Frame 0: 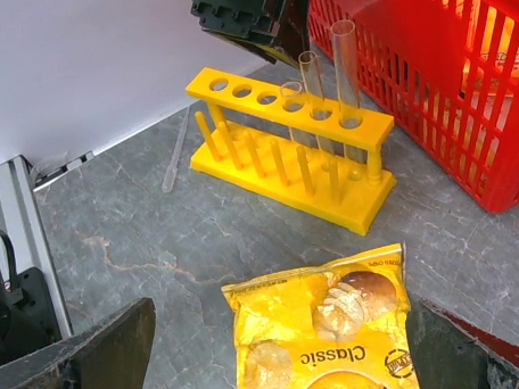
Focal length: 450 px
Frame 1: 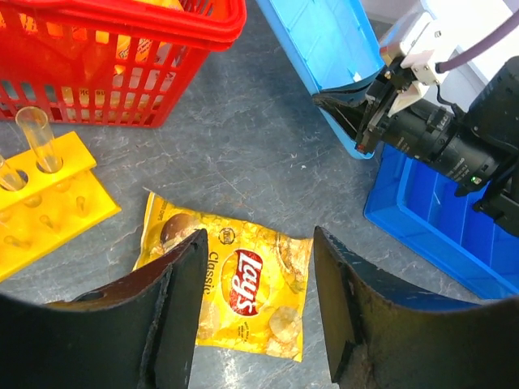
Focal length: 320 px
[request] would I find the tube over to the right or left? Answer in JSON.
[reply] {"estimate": "left"}
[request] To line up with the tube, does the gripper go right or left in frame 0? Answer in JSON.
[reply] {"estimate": "right"}
